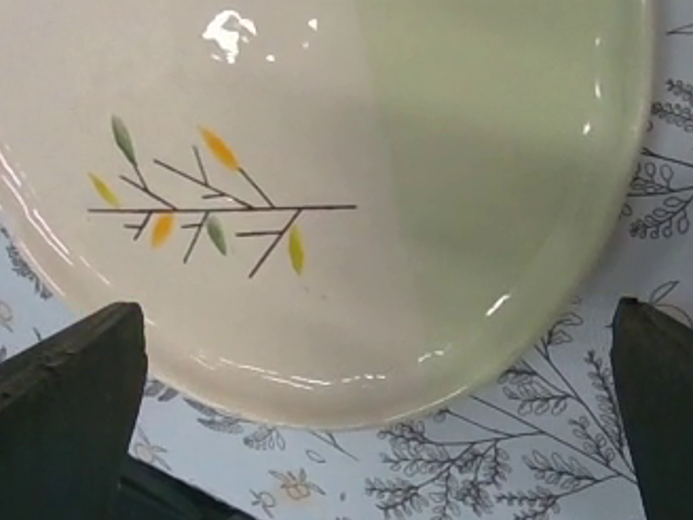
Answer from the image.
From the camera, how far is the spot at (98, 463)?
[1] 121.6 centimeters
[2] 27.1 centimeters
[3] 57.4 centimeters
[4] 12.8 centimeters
[4] 12.8 centimeters
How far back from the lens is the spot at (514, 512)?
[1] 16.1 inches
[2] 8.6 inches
[2] 8.6 inches
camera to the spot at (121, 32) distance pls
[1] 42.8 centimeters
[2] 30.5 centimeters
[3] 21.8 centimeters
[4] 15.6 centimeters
[3] 21.8 centimeters
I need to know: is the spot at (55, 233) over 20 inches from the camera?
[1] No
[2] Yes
[1] No
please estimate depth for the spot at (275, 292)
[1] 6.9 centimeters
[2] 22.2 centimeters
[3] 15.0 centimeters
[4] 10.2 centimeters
[2] 22.2 centimeters
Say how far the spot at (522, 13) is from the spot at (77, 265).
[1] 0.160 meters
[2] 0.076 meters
[1] 0.160 meters
